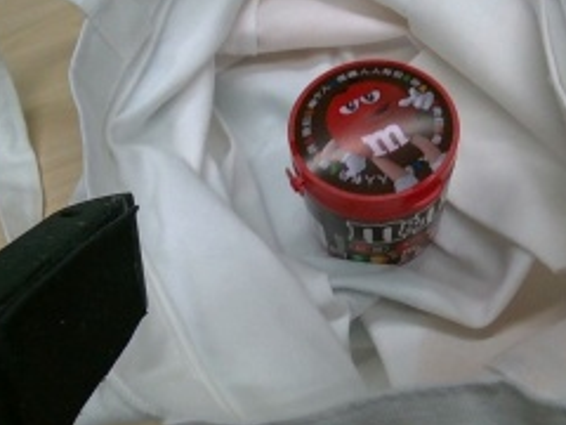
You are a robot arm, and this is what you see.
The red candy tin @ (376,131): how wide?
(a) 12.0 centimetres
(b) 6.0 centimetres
(b)
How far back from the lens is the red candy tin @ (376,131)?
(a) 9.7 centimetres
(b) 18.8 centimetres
(b)
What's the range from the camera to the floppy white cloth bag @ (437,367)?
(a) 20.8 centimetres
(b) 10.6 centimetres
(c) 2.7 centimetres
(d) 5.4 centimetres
(a)
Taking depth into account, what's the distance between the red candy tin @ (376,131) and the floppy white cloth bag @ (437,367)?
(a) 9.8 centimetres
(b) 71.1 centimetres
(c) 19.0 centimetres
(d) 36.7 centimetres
(a)
